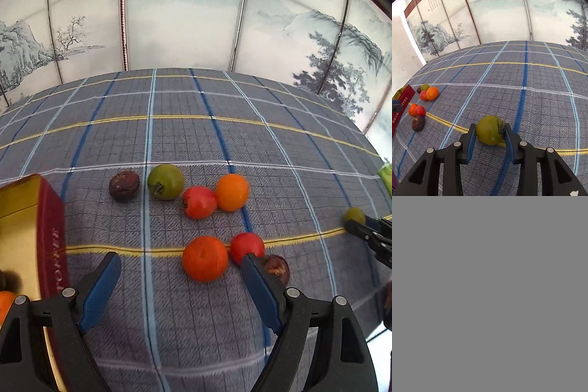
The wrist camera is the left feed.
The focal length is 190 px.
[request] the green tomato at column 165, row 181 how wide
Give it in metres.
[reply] I'd say 0.037 metres.
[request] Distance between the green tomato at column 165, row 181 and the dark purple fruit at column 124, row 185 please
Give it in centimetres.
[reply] They're about 4.1 centimetres apart.
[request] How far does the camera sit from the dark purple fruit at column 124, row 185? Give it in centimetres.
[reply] The camera is 17.2 centimetres from the dark purple fruit at column 124, row 185.
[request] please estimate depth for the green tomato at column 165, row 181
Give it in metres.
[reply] Around 0.171 metres.
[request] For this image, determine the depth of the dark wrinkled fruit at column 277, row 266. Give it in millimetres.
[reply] Estimated at 137 millimetres.
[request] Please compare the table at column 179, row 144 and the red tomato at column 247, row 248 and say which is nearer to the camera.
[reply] The red tomato is closer.
